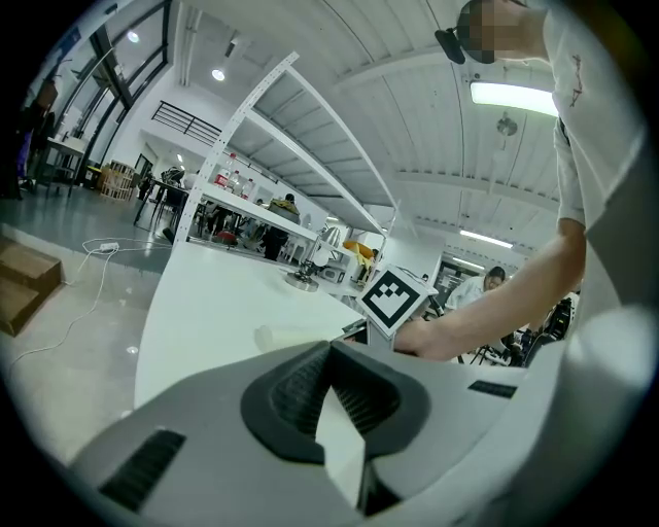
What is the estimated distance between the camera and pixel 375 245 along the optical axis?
15.065 ft

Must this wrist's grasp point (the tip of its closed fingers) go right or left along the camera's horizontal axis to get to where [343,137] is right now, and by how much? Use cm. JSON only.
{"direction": "right", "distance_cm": 11.0}

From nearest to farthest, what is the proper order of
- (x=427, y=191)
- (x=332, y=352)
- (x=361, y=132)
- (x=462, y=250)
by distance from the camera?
(x=332, y=352) < (x=361, y=132) < (x=427, y=191) < (x=462, y=250)

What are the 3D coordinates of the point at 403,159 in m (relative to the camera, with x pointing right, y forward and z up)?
(1.213, 2.090, 1.655)

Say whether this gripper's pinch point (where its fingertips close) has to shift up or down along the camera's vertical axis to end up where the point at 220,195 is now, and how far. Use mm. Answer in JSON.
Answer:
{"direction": "up", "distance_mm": 342}

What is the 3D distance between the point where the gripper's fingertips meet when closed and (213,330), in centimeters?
19.8

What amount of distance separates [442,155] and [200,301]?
9.154 feet

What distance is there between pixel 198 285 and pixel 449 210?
159.86 inches

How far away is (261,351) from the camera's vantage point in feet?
0.65

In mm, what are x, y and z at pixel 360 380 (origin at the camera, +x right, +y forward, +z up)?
(18, 72, -65)

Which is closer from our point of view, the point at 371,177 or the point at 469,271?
the point at 371,177

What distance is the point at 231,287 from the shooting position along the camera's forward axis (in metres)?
0.35

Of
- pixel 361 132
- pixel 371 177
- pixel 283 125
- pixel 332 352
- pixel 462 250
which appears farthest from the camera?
pixel 462 250

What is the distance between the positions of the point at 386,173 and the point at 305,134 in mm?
1928

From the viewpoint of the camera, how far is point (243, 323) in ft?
0.79

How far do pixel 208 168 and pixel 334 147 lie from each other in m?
1.05

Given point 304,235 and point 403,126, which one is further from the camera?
point 403,126

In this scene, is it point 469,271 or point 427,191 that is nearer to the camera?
point 427,191

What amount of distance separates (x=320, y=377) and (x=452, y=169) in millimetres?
2898

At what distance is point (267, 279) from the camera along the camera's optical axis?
1.746 ft

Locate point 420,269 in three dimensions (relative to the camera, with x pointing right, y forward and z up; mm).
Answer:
(2690, 4102, -225)

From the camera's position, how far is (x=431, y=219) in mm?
3615

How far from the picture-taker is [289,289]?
20.62 inches

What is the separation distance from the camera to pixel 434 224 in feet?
11.83

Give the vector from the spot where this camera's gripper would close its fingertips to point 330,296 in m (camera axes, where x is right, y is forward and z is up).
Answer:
(0.001, 0.527, -0.095)

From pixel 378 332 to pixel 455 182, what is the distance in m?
2.83

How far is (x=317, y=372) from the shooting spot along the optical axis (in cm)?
8.6
